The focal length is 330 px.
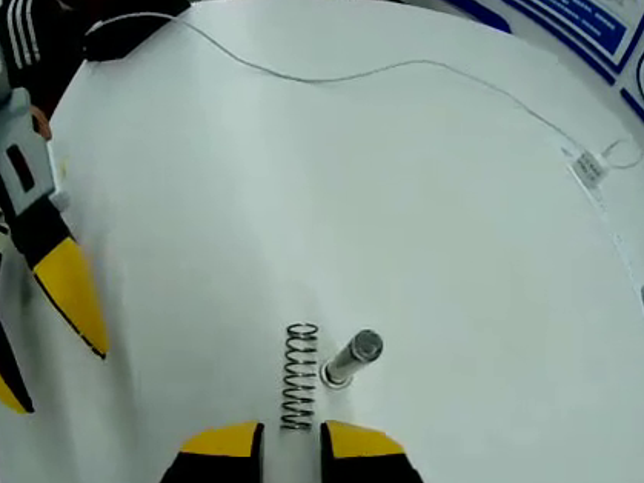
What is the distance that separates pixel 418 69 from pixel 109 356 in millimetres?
420

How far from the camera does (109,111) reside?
24.9 centimetres

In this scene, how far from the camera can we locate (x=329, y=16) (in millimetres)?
430

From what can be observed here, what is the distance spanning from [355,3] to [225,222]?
1.824 ft

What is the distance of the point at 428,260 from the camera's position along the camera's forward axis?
0.650 ft

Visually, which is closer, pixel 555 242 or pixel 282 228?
pixel 282 228

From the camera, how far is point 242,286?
0.172m

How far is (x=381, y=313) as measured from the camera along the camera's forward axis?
0.175m

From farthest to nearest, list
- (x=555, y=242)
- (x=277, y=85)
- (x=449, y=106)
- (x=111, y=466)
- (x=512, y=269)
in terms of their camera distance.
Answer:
(x=449, y=106)
(x=277, y=85)
(x=555, y=242)
(x=512, y=269)
(x=111, y=466)

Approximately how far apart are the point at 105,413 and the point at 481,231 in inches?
10.52

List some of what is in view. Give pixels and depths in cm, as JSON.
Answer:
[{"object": "spring", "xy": [300, 376], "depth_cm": 15.0}]

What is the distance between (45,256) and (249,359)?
108 mm

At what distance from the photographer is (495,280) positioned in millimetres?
198

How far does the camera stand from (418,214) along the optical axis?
0.218 metres

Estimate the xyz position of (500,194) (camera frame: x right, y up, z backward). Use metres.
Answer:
(0.153, 0.043, -0.247)

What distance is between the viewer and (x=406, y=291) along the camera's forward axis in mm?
185

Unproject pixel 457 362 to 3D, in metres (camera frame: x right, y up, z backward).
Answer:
(0.079, -0.067, -0.165)

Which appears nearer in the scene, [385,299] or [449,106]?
[385,299]
